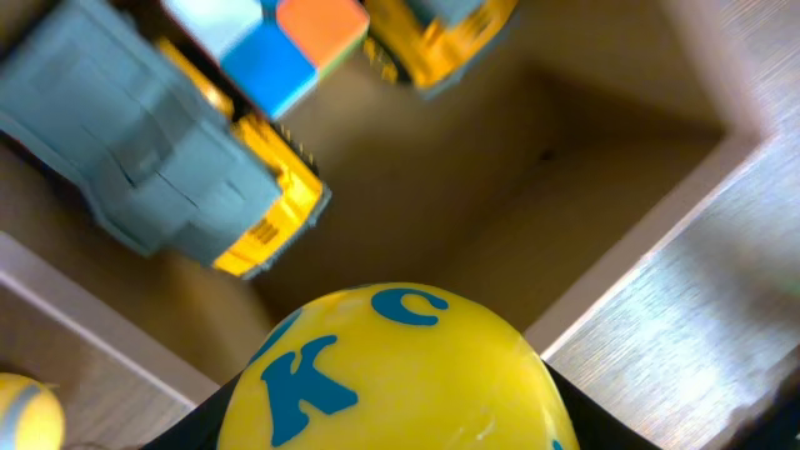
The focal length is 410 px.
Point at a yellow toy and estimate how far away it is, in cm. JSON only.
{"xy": [393, 368], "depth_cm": 6.2}
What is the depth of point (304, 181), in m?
0.153
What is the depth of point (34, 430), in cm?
17.1
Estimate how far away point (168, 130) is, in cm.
12.5
